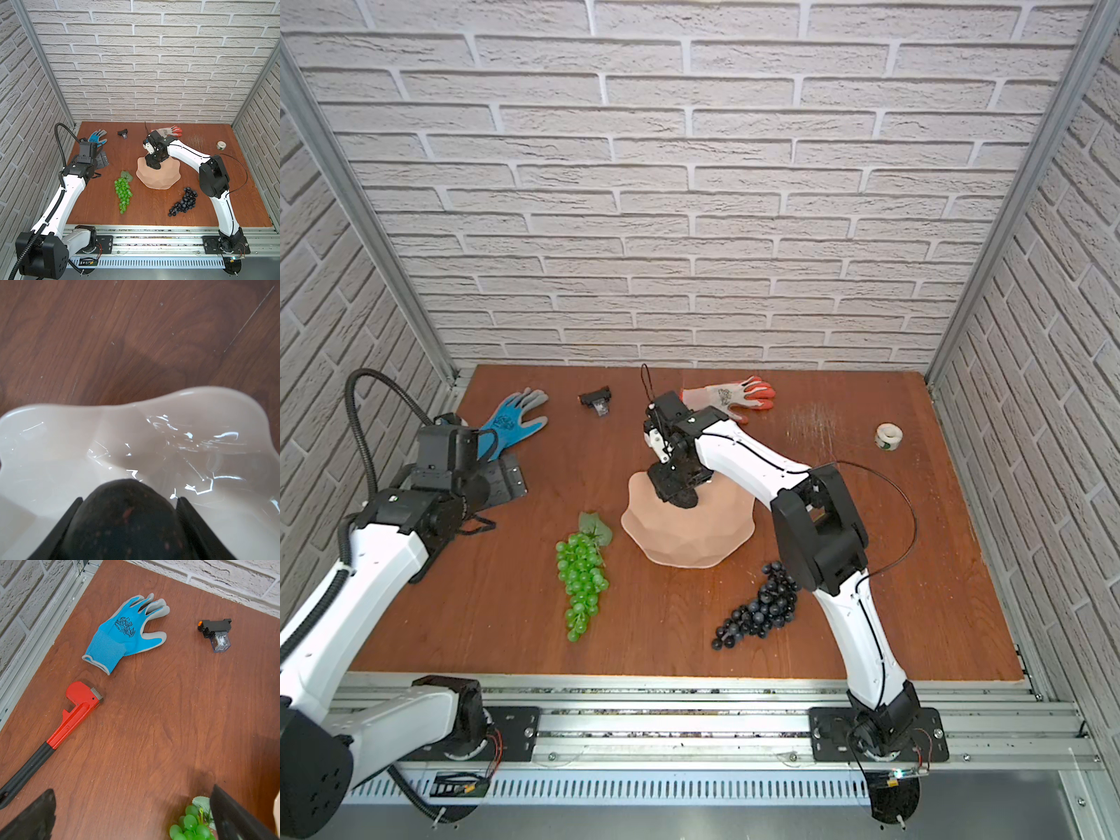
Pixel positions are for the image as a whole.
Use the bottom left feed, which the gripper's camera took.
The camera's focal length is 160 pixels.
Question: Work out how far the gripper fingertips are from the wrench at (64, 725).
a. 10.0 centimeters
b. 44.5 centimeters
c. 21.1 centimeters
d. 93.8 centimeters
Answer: c

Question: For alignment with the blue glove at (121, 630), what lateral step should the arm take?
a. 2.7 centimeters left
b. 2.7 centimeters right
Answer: a

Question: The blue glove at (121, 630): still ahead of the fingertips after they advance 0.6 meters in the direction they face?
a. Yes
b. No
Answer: b

